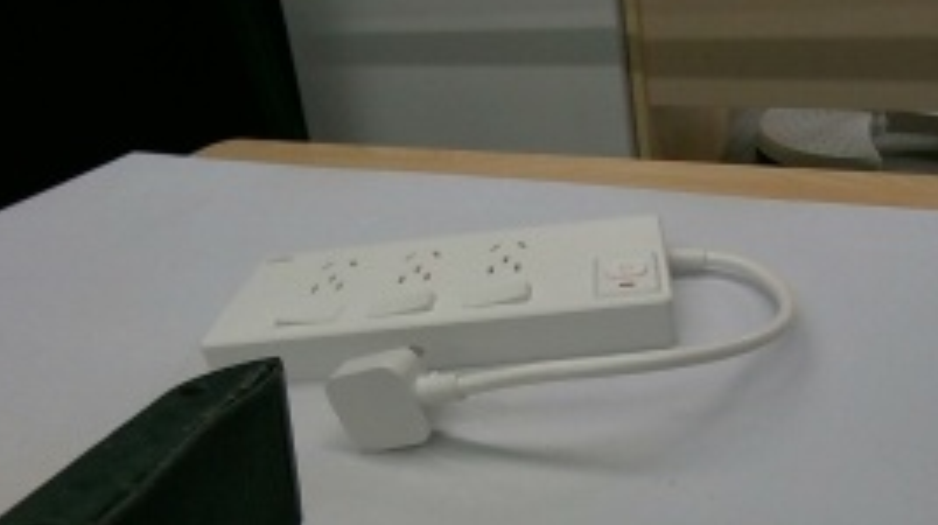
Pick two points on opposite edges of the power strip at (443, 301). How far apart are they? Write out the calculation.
Actual size ≈ 21.1 cm
Edges: (215, 322), (668, 281)
Size in pixels = √((668 − 215)² + (322 − 281)²) = 455 px
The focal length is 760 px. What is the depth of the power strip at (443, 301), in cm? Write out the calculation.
Depth = focal length × actual size / size in pixels = 760 × 21.1 / 455 = 35.2 cm
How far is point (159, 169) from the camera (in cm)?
65.9
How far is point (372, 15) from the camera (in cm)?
176.4
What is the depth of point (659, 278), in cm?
33.8
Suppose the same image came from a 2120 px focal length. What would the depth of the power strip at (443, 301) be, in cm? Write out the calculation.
Depth = focal length × actual size / size in pixels = 2120 × 21.1 / 455 = 98.3 cm
